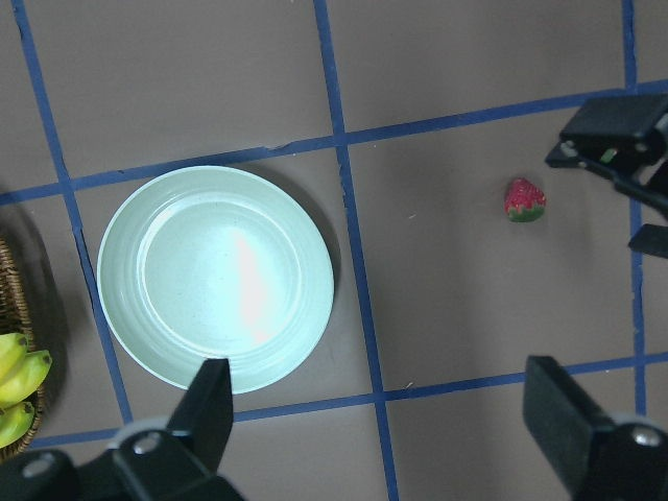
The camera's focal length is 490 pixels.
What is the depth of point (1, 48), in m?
0.40
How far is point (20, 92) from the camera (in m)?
0.40
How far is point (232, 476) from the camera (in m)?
0.47
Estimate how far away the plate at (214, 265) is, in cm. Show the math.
Physical size ~ 19.9 cm
Opposite edges: (97, 267), (333, 289)
Apparent size = sqrt((333 - 97)**2 + (289 - 267)**2) = 237 px
Depth = focal length * physical size / apparent size = 490 * 19.9 / 237 = 41.1 cm
